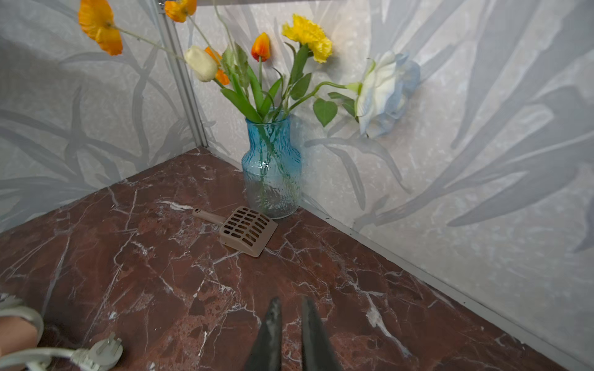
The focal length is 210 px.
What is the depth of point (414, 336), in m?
0.287
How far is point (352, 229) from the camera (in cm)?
45.2
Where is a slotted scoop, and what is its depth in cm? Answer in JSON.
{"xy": [246, 231], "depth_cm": 40.4}
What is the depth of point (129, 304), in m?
0.330
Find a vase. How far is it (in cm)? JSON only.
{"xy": [271, 163], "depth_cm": 40.6}
